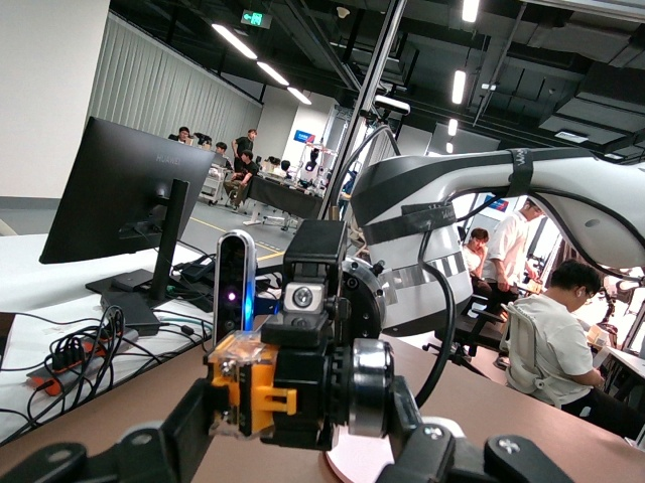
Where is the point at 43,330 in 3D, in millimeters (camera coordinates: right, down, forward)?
(-538, 162, 738)

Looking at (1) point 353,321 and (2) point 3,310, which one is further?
(2) point 3,310

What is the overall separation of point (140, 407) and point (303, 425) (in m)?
0.614

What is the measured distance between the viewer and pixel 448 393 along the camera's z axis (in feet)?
3.573

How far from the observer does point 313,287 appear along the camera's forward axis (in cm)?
17.1

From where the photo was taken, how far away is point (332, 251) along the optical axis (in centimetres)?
19.2

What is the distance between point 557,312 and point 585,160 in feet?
6.744

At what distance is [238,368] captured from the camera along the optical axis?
0.473 ft

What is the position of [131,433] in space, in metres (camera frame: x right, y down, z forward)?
(-0.056, 0.054, 0.111)

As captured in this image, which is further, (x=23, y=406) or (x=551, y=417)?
(x=551, y=417)

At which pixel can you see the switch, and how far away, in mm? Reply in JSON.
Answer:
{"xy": [246, 386], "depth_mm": 145}

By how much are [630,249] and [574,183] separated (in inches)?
3.07

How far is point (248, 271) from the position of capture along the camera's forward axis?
0.222m

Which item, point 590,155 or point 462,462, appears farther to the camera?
point 590,155

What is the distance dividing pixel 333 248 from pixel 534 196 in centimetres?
28.3

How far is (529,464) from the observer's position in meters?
0.095

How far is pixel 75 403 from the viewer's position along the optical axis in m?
0.600

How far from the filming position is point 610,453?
3.486ft
